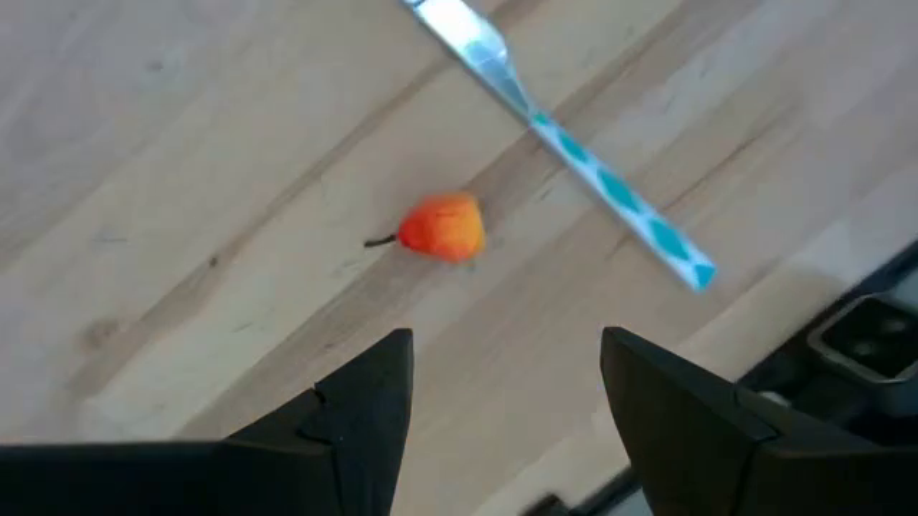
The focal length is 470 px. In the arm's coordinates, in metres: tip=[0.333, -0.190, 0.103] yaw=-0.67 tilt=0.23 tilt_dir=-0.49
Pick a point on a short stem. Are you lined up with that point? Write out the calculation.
Short stem: at (380, 241)
Going straight down, the gripper lands at: (441, 247)
Error right in the picture ≈ -0.022 m
Error up in the picture ≈ -0.002 m
Picture right, in the arm's axes = (cos(yaw), sin(yaw)) = (cos(-0.67), sin(-0.67)) = (0.784, -0.621)
Picture up, in the arm's axes = (-sin(yaw), cos(yaw)) = (0.621, 0.784)
Move = error right × picture right + error up × picture up = -0.022 × (0.784, -0.621) + (-0.002) × (0.621, 0.784) = (-0.018, 0.012) m
New position = tip + move = (0.333, -0.190) + (-0.018, 0.012) = (0.315, -0.178) m
Length of the move = √((-0.018)² + 0.012²) = 0.022 m
Lined up (within 0.02 m)? 0.022 ≥ 0.02, so no
